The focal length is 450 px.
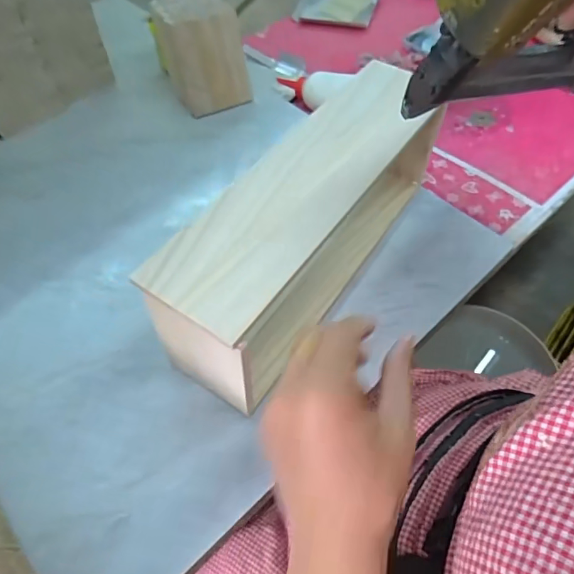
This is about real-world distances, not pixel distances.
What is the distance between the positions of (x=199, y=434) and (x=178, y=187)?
29.6 cm

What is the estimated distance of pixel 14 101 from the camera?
1.807ft

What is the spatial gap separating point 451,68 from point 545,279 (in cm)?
119.6

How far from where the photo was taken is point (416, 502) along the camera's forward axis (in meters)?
0.310

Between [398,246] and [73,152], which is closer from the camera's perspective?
[398,246]

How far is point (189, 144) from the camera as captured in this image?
0.569 m

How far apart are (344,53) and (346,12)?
0.425 ft

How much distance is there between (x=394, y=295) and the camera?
1.453 ft

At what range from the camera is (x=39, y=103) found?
1.872ft

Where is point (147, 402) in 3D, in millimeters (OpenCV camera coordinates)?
(-116, 96, 377)

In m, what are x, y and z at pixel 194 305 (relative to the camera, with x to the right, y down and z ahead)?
(-0.059, 0.012, 0.287)

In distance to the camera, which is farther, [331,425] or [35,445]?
[35,445]

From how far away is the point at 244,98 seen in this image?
0.615 meters

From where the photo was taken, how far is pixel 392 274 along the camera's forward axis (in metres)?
0.458

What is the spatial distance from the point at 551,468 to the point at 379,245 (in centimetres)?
31.8

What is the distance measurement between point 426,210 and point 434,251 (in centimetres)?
5.9

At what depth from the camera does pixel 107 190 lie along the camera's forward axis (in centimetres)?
52.7

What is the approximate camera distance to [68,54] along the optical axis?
0.562m

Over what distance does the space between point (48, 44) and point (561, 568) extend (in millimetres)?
666

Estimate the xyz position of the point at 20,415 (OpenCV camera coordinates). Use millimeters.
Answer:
(-216, 104, 366)

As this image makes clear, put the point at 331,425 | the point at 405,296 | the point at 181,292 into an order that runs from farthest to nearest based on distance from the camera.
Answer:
the point at 405,296
the point at 181,292
the point at 331,425

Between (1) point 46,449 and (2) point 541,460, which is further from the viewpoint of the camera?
(1) point 46,449

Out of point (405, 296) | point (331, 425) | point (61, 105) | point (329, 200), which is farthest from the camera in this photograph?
point (61, 105)
